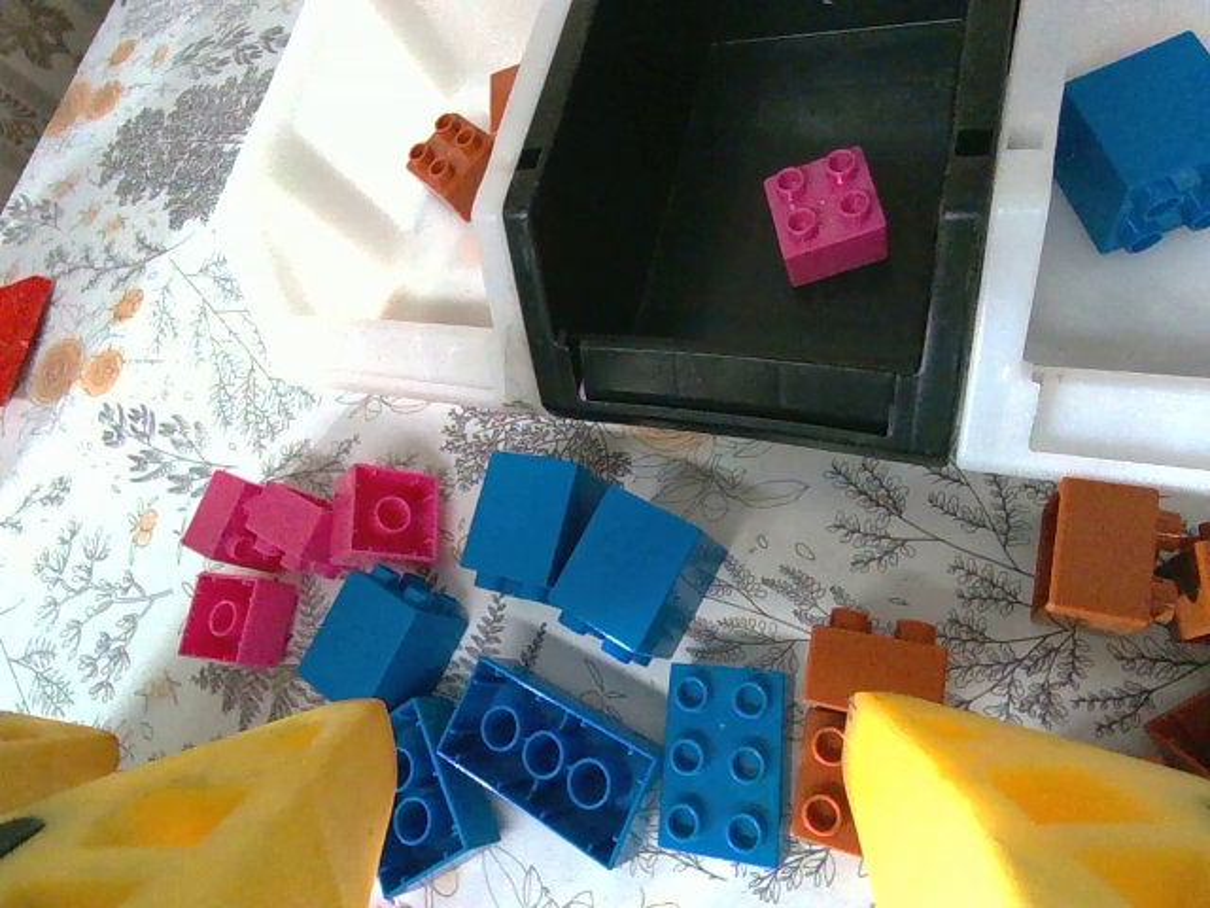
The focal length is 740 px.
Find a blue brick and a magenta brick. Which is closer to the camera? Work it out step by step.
Blue brick: pixel (1135, 140), depth ≈ 18.7 cm
Magenta brick: pixel (827, 214), depth ≈ 22.9 cm
Compare the depths: 18.7 < 22.9
Closer: blue brick
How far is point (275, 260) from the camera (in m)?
0.267
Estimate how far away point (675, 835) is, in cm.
18.8
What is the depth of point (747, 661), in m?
0.218
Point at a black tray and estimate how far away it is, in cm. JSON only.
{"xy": [757, 360], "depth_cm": 19.7}
